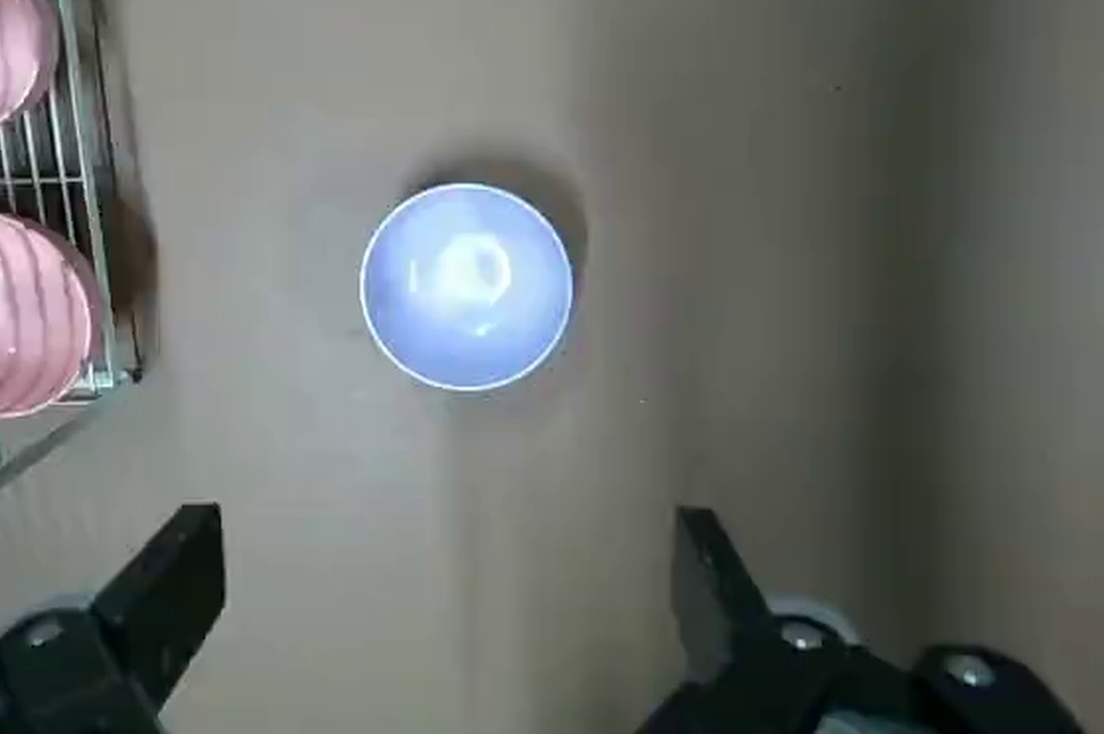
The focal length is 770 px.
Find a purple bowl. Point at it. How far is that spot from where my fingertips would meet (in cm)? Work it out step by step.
Where the fingertips would meet: pixel (452, 519), depth: about 15.6 cm
Purple bowl: pixel (465, 289), depth: about 53.0 cm
Forward = object depth - fingertip depth = 53.0 - 15.6 = 37.4 cm
Right of the fingertips: about -1.1 cm
Down from the fingertips: about -3.8 cm
Total distance = sqrt(forward^2 + right^2 + down^2) = sqrt(37.4^2 + (-1.1)^2 + (-3.8)^2) = 37.6 cm
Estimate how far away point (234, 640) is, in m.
0.598
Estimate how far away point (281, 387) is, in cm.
55.6
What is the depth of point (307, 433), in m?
0.563
